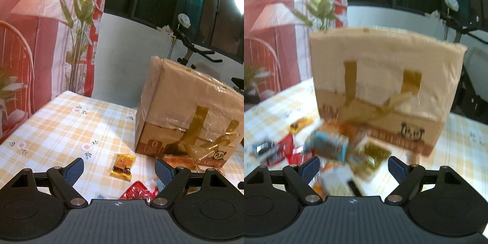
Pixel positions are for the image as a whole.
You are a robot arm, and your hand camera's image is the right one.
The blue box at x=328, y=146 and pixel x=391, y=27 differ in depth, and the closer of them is the blue box at x=328, y=146.
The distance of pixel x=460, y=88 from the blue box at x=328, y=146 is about one hundred twenty-four centimetres.
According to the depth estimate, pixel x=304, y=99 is forty-seven centimetres from the camera.
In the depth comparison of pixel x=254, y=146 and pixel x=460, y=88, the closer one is pixel x=254, y=146.
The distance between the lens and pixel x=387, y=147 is twenty-nine centimetres.
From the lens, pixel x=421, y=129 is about twenty-four centimetres away.
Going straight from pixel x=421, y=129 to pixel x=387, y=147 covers eight centimetres.
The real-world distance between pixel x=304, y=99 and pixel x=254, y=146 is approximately twenty-eight centimetres.
